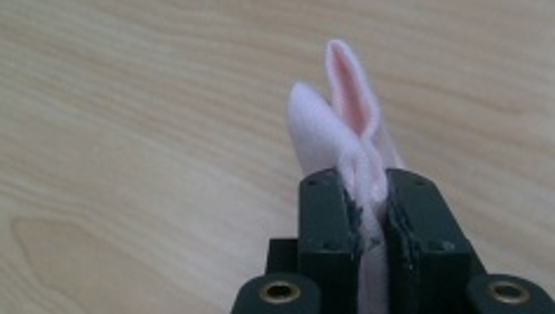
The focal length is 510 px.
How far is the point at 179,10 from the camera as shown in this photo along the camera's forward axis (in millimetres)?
260

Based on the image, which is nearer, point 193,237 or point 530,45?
point 193,237

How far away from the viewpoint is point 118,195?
195 mm

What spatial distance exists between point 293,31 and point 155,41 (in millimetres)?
66

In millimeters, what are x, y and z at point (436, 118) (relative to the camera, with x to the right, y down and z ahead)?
(62, -15, 194)

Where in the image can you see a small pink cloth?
(350, 125)

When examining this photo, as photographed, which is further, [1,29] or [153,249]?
[1,29]

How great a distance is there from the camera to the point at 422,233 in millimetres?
78

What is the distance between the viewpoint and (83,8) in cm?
27.4

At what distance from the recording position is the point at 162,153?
205 mm

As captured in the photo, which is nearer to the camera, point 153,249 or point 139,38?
point 153,249

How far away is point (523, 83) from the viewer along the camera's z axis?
7.76 inches

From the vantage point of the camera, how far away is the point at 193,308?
16.2cm

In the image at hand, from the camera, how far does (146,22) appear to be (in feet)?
0.85

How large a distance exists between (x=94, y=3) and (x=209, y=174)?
136 millimetres

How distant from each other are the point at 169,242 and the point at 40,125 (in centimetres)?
8.9

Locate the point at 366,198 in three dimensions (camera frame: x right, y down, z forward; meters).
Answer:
(0.017, 0.008, 0.095)
